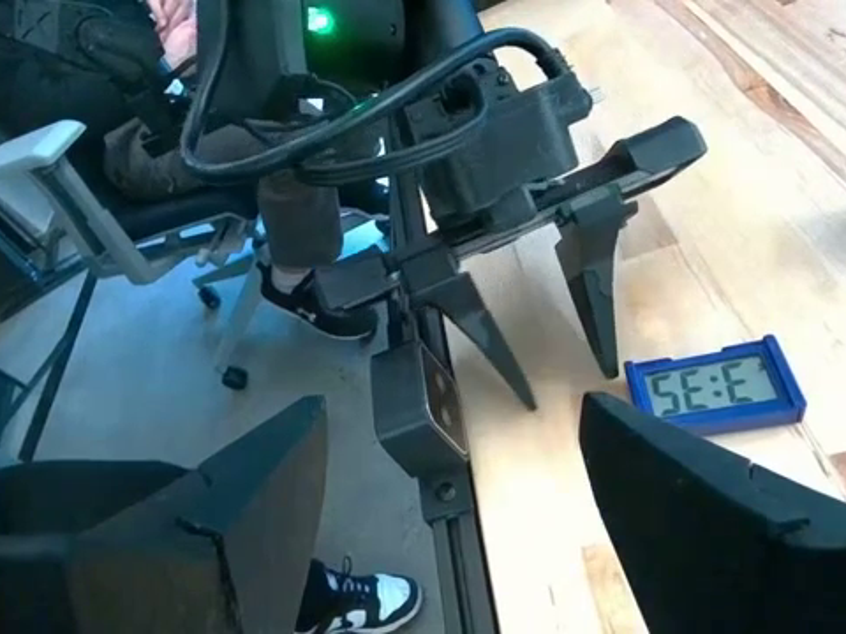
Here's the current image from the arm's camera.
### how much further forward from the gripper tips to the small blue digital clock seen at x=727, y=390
about 113 millimetres

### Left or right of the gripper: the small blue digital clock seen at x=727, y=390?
right

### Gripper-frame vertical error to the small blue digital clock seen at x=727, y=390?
55 millimetres down

